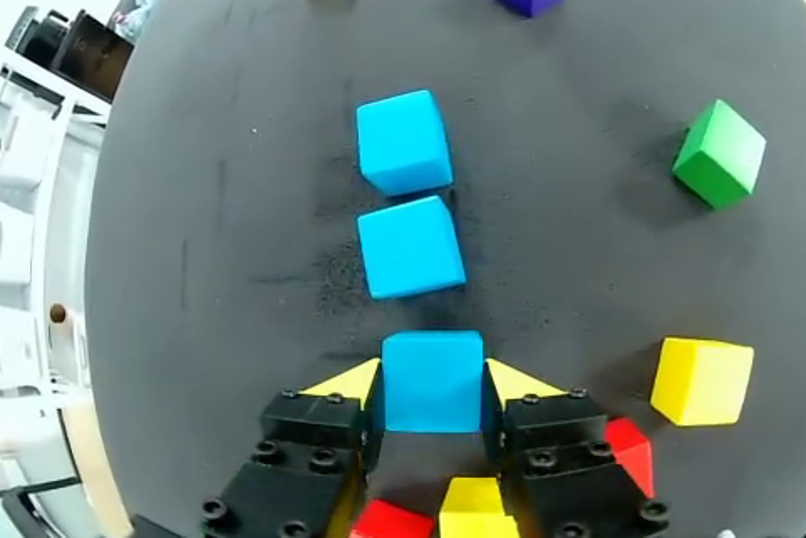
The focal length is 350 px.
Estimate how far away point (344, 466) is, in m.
0.06
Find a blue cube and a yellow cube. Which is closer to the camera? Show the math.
Blue cube: pixel (399, 129), depth: about 12.6 cm
Yellow cube: pixel (701, 386), depth: about 8.8 cm
Compare the depths: 8.8 < 12.6
Closer to the camera: yellow cube
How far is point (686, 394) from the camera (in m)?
0.09
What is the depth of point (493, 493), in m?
0.11
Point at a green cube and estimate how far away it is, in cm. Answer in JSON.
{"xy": [719, 160], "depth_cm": 9.9}
